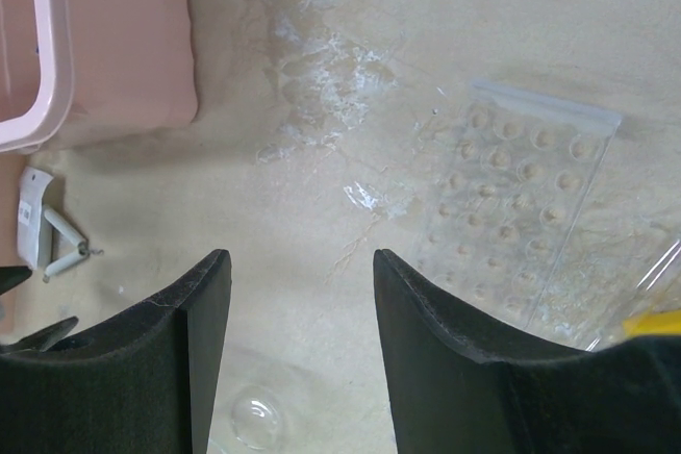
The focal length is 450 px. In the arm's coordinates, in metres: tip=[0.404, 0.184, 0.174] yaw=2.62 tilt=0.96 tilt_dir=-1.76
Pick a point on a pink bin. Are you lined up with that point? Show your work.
Pink bin: at (23, 48)
Going straight down, the gripper lands at: (408, 233)
Gap right in the image ≈ -0.345 m
Gap up in the image ≈ 0.165 m
Image right, in the arm's axes = (cos(yaw), sin(yaw)) = (cos(2.62), sin(2.62)) = (-0.867, 0.498)
Image up, in the arm's axes = (-sin(yaw), cos(yaw)) = (-0.498, -0.867)
Move = gap right × image right + gap up × image up = -0.345 × (-0.867, 0.498) + 0.165 × (-0.498, -0.867) = (0.217, -0.315) m
New position = tip + move = (0.404, 0.184) + (0.217, -0.315) = (0.621, -0.131) m
Length of the move = √(0.217² + (-0.315)²) = 0.383 m
Lined up (within 0.02 m)? 0.383 ≥ 0.02, so no
